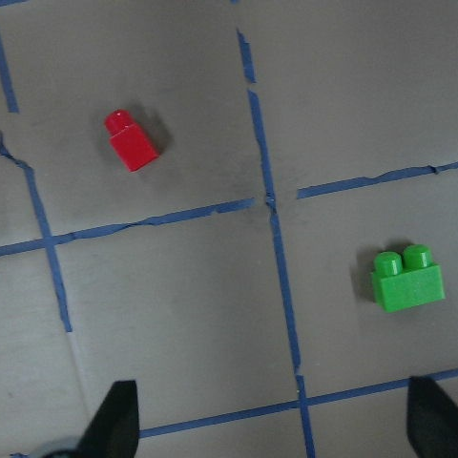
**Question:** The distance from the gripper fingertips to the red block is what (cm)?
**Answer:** ~31.7 cm

